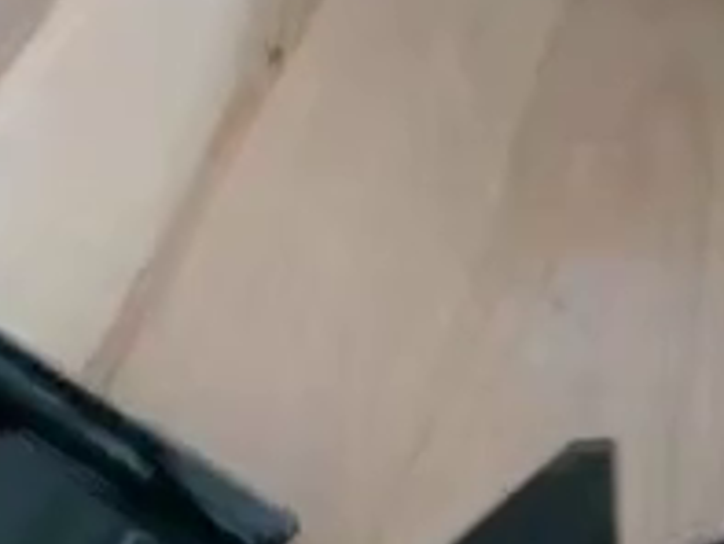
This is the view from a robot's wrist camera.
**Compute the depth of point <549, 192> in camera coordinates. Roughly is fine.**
About 20 centimeters.

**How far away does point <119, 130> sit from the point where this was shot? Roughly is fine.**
About 22 centimeters.

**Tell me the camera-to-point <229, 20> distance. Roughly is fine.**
About 24 centimeters.

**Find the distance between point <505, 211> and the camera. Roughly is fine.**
About 20 centimeters.

